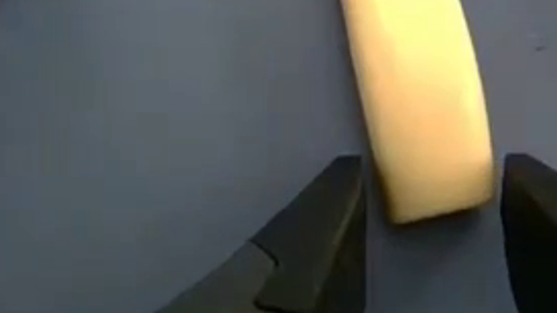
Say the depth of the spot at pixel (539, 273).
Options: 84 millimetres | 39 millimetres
84 millimetres
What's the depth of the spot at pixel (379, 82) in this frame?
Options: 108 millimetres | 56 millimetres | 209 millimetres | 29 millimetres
108 millimetres
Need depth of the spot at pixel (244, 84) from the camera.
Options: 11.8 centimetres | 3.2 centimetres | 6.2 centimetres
11.8 centimetres
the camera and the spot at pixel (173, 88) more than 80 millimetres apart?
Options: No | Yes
Yes
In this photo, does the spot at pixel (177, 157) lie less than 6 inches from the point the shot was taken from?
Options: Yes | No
Yes
